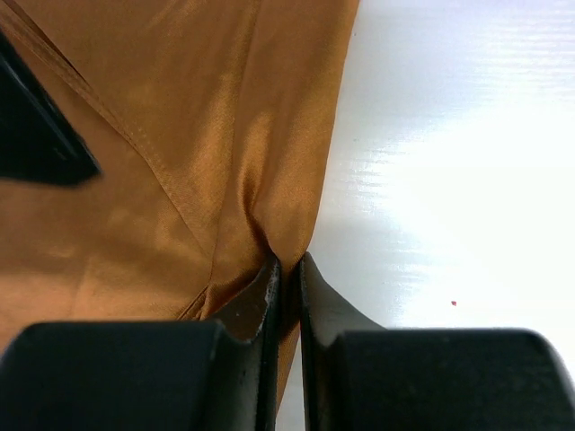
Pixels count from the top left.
Query: What distance is point (510, 126) from the camera at (inches)? Tell me briefly.
Result: Roughly 5.5 inches.
Query: Point (21, 285) — depth (inches)? Tell me briefly.
Result: Close to 7.0 inches.
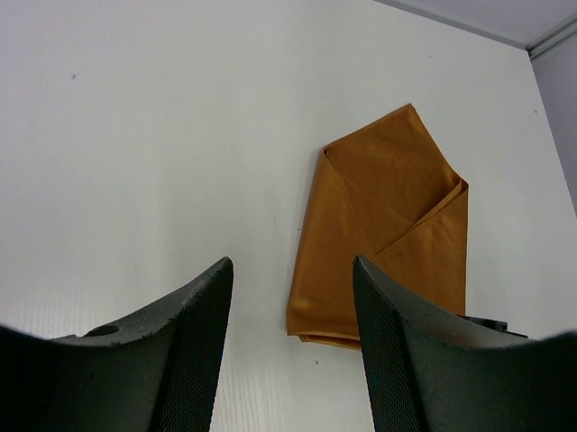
Query: What distance is point (558, 245) from the camera at (inches)? Tell me briefly.
Result: Roughly 23.0 inches.
Query: Point (279, 40) — depth (inches)? Tell me briefly.
Result: Close to 17.2 inches.
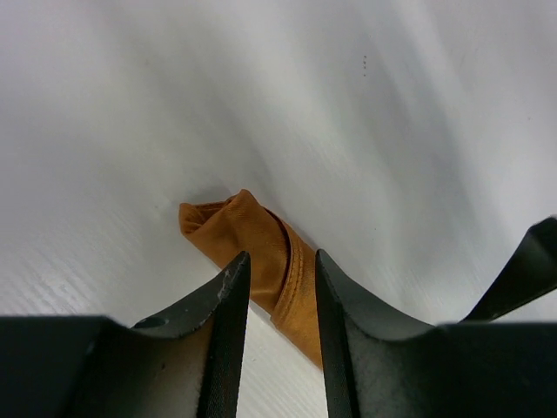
Query: What distance is point (452, 111) from the camera at (inches)? Tell me briefly.
Result: Roughly 10.1 inches.
Query: Point (208, 336) — depth (inches)? Tell me briefly.
Result: Close to 2.7 inches.
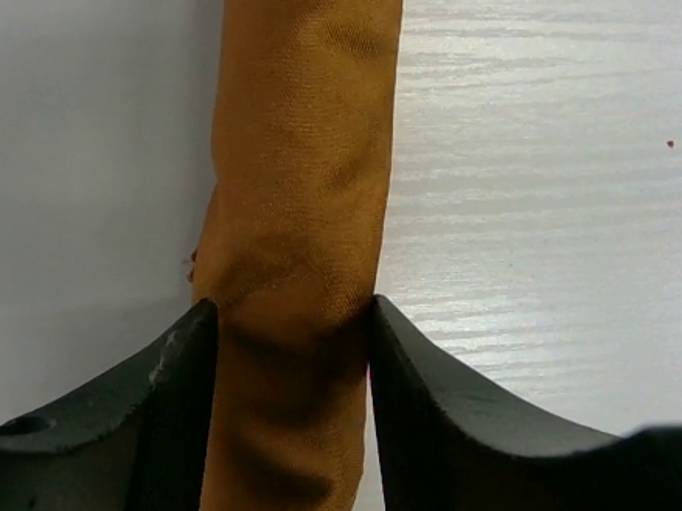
Query: What distance is point (320, 278) from the camera at (inches)? Tell me briefly.
Result: Roughly 5.4 inches.
Query: Point (339, 55) — depth (inches)? Tell me briefly.
Result: Close to 5.2 inches.
